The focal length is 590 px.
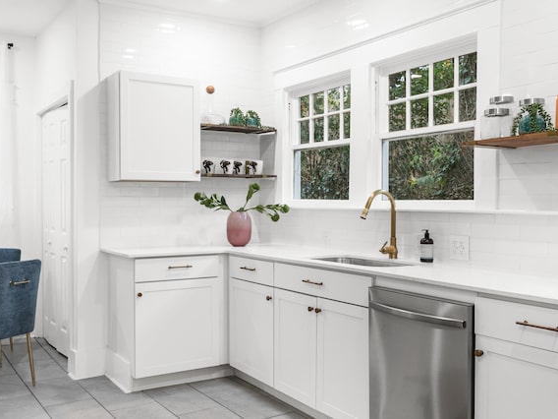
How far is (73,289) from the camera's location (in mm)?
4487

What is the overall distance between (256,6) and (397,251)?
2296 millimetres

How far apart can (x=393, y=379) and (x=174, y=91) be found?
265 cm

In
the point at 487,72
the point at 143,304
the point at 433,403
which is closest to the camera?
the point at 433,403

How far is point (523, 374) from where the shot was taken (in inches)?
90.2

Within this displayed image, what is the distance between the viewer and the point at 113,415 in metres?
3.59

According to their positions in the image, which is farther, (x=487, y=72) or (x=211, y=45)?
(x=211, y=45)

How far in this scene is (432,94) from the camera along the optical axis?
364cm

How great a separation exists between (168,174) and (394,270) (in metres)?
2.09

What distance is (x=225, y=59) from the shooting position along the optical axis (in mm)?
5010

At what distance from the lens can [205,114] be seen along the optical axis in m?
4.68

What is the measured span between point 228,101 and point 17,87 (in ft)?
6.93

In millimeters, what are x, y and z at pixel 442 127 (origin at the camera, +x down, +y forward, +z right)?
(-493, 3566, 984)

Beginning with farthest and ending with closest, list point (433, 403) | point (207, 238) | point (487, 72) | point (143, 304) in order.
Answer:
point (207, 238) > point (143, 304) > point (487, 72) > point (433, 403)

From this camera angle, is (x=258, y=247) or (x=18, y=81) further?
(x=18, y=81)

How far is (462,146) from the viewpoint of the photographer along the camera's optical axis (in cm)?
333

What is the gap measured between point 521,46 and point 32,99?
4.41 meters

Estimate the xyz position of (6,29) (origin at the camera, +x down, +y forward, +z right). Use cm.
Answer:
(-163, 537, -248)

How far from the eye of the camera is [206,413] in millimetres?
3633

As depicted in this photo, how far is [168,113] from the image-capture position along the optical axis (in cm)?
439

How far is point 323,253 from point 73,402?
75.6 inches

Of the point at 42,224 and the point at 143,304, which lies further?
the point at 42,224

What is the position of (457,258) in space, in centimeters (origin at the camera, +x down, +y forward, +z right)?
(28, 337, 101)
